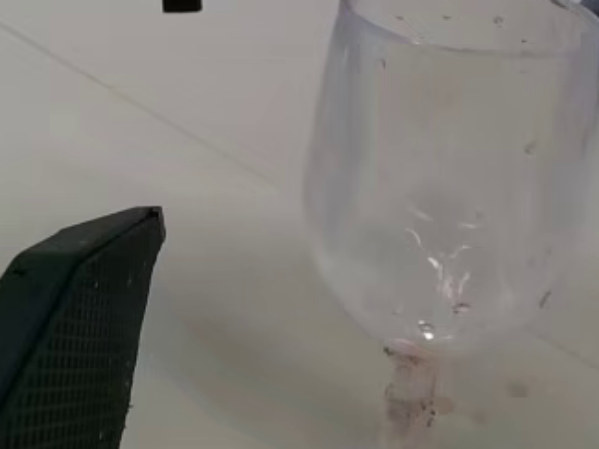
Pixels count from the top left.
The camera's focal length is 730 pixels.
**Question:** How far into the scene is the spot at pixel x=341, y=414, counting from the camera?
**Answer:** 28.2cm

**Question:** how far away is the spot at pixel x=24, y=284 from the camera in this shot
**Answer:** 7.4cm

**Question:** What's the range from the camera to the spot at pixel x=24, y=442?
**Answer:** 6.4cm

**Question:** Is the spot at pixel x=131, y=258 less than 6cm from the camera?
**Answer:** No

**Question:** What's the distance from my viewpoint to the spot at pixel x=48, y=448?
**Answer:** 6.8cm

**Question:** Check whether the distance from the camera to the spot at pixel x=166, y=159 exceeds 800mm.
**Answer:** No

